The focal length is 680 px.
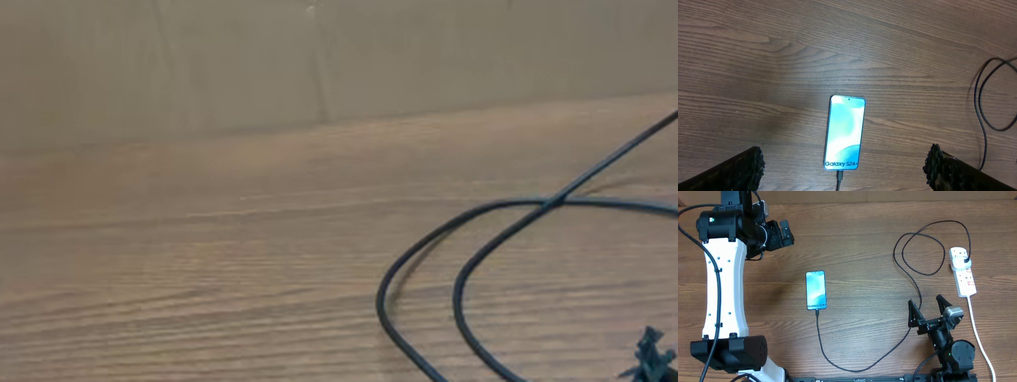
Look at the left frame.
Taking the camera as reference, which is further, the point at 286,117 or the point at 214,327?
the point at 286,117

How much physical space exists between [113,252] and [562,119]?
0.383 metres

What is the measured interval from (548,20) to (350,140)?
199mm

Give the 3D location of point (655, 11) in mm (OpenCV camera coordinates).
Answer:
(260, -148, 557)

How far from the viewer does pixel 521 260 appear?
1.380 ft

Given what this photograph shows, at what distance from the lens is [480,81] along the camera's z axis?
61.3cm

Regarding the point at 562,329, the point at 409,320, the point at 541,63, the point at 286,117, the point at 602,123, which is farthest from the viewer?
the point at 286,117

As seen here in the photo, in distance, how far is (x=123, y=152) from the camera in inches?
27.22

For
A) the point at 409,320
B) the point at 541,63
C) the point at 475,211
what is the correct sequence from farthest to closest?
the point at 541,63 > the point at 475,211 > the point at 409,320

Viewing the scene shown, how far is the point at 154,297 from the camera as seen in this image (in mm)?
452

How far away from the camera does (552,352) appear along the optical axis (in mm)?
352

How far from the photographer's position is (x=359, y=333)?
15.30 inches

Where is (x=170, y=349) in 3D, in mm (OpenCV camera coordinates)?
(-101, 95, 404)

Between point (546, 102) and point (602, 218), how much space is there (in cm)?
19.4

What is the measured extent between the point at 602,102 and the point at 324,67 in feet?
0.815

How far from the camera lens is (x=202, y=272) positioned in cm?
46.9

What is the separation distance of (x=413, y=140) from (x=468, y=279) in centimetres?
20.4

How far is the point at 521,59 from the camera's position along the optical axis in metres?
0.596

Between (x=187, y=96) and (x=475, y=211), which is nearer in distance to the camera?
(x=475, y=211)

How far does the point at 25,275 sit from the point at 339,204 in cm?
24.7

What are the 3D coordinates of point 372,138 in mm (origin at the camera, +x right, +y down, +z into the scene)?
(29, -48, 611)

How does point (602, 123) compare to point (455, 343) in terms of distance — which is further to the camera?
point (602, 123)

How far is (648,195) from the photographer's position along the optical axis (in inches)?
17.98
